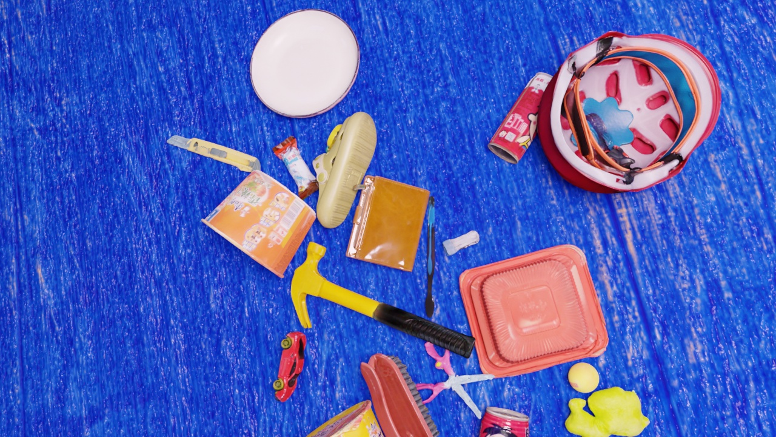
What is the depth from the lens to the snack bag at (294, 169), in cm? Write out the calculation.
Opposite edges: (282, 141), (311, 193)
Real size across the line of sight ≈ 9.9 cm
Apparent size = sqrt((311 - 282)^2 + (193 - 141)^2) = 60 px
Focal length ≈ 560 px
Distance from the camera = focal length * real size / apparent size = 560 * 9.9 / 60 = 92.4 cm
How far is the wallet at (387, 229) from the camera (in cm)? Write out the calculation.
Opposite edges: (397, 181), (378, 264)
Real size across the line of sight ≈ 13.0 cm
Apparent size = sqrt((397 - 378)^2 + (264 - 181)^2) = 85 px
Distance from the camera = focal length * real size / apparent size = 560 * 13.0 / 85 = 85.6 cm
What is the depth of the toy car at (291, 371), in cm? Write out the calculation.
Opposite edges: (296, 331), (283, 402)
Real size across the line of sight ≈ 10.9 cm
Apparent size = sqrt((296 - 283)^2 + (402 - 331)^2) = 72 px
Distance from the camera = focal length * real size / apparent size = 560 * 10.9 / 72 = 84.8 cm
